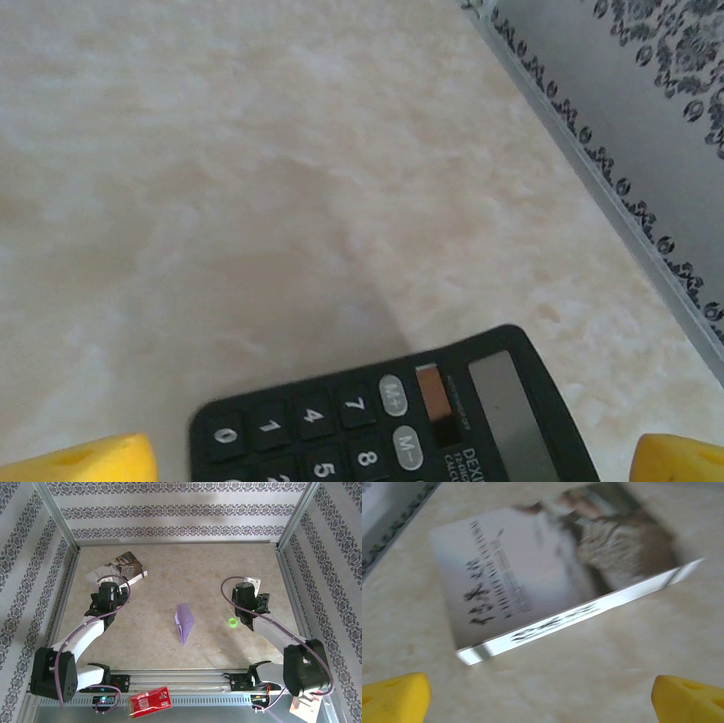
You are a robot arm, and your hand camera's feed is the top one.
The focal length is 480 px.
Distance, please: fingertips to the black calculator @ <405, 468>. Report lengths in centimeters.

10.0 cm

